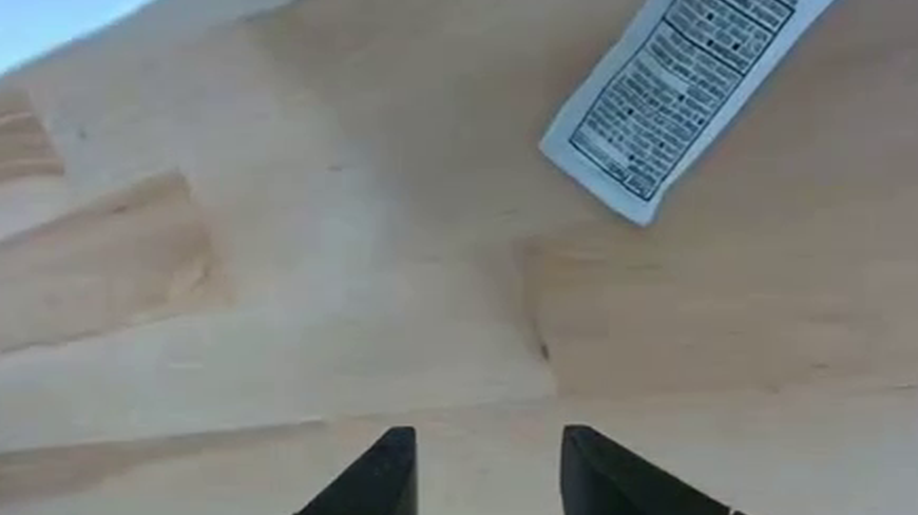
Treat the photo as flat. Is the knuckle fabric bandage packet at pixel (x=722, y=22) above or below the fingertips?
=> above
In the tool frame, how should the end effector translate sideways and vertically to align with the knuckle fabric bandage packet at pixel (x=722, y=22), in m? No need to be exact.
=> right 0.04 m and up 0.07 m
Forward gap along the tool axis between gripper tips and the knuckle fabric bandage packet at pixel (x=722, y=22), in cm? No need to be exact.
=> ~4 cm
